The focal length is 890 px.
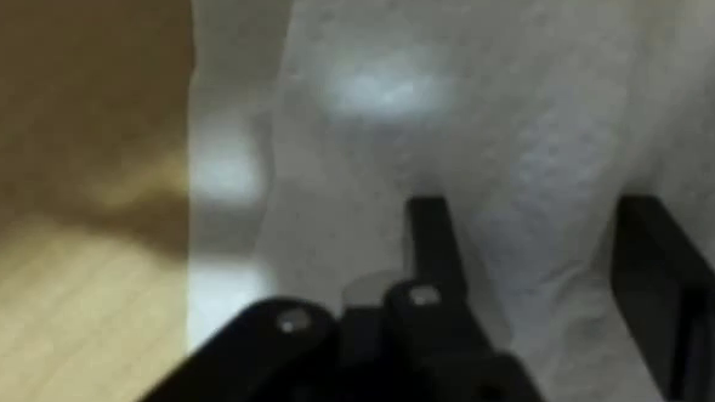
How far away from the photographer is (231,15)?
0.182 meters

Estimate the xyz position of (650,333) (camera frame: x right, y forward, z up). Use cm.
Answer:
(4.9, 14.8, -2.2)

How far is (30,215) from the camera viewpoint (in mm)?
204

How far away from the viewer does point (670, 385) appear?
0.139 m

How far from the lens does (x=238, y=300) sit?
195mm

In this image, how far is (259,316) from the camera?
121mm

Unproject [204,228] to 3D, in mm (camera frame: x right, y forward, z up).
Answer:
(-33, 194, -6)

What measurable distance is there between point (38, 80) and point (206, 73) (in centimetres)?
3.9

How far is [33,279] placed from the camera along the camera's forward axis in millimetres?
208

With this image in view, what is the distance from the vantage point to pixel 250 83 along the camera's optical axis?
18.4 centimetres

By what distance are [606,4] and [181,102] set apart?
8.9 centimetres

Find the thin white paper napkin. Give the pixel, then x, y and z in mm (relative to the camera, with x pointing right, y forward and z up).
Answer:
(472, 51), at (22, 166, 28)

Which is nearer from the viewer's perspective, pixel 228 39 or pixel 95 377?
pixel 228 39

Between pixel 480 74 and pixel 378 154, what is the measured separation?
0.025 metres

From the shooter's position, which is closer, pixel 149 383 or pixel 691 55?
pixel 691 55

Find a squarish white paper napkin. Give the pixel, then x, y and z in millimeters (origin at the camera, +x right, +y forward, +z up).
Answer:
(532, 86), at (32, 164, 21)

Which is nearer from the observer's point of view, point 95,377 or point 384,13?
point 384,13

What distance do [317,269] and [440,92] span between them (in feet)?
0.147

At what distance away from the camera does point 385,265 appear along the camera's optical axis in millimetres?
179
